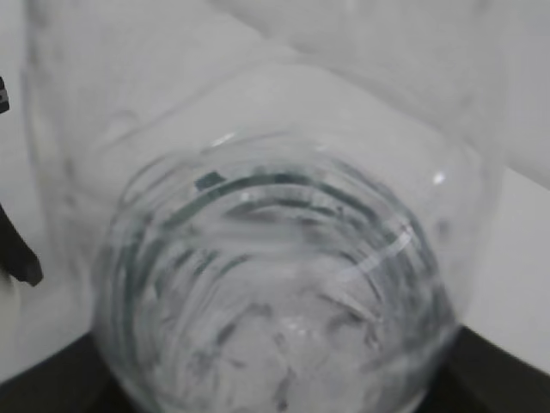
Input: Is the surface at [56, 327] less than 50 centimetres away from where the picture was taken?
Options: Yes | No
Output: Yes
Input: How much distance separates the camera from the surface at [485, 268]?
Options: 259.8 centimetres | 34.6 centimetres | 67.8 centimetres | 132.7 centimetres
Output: 34.6 centimetres
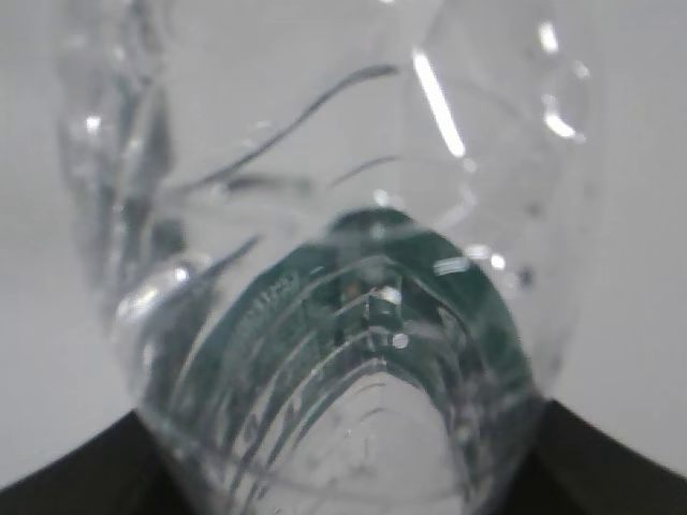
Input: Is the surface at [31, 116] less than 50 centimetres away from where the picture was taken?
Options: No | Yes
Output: Yes
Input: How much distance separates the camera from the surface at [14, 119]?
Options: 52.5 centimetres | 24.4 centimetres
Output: 24.4 centimetres
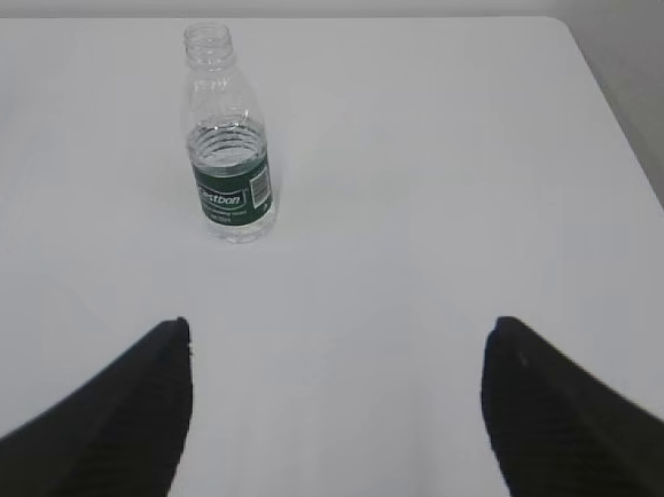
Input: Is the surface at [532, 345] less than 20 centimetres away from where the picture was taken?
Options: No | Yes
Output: Yes
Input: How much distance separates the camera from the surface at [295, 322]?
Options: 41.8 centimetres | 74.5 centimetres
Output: 41.8 centimetres
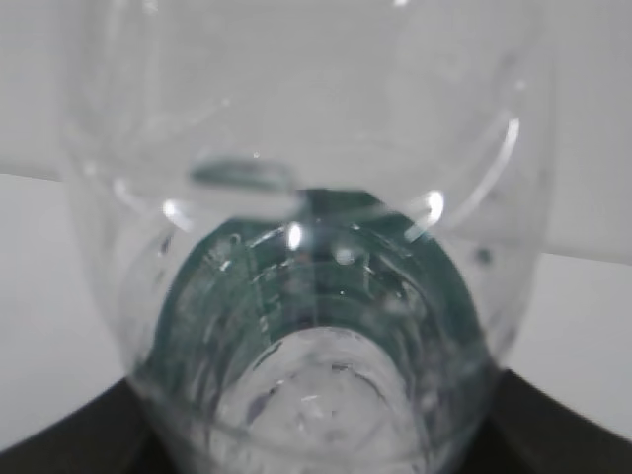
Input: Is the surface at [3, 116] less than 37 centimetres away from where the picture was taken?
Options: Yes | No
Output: No
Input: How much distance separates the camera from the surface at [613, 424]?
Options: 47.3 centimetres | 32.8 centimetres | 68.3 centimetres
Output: 32.8 centimetres
